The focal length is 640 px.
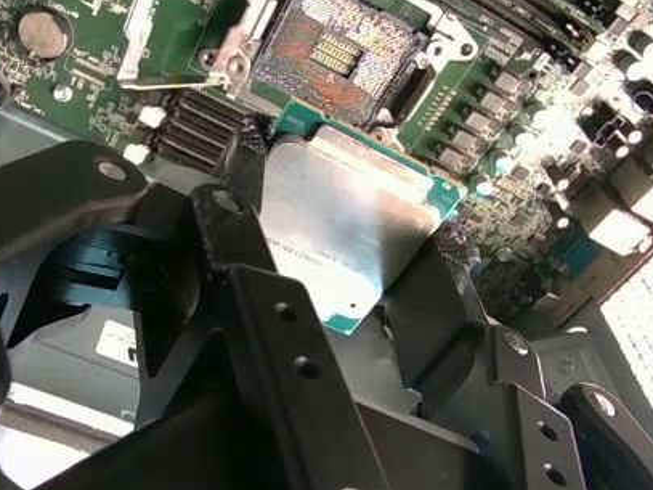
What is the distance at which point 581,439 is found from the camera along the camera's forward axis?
11.1 cm

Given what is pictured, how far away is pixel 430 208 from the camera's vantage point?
145 millimetres

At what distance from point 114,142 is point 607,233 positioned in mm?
231

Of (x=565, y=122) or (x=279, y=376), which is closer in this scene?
(x=279, y=376)

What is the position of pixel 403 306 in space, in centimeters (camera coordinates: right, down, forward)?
(1.8, 1.4, 15.1)

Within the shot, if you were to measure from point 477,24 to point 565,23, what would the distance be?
0.035m

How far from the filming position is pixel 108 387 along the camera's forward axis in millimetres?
202

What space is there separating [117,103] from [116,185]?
0.651ft

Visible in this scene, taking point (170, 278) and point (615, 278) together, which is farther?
point (615, 278)

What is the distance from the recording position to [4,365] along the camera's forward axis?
6.4cm

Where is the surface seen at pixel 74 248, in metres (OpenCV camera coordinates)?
(-0.041, 0.001, 0.102)

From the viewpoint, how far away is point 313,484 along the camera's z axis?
64 mm

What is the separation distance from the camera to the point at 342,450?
7.0cm

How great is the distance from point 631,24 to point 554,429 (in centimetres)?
22.5

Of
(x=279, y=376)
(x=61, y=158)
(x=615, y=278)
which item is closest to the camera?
(x=279, y=376)

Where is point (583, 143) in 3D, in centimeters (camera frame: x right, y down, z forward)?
(11.8, -4.7, 29.8)

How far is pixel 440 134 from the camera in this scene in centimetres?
29.5

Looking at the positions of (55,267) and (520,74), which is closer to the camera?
(55,267)

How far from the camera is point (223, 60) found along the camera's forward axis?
0.263 meters

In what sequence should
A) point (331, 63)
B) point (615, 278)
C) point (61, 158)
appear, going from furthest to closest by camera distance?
1. point (615, 278)
2. point (331, 63)
3. point (61, 158)

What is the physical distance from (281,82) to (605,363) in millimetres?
190

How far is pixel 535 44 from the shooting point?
0.886 ft

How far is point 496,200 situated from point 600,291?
0.216ft
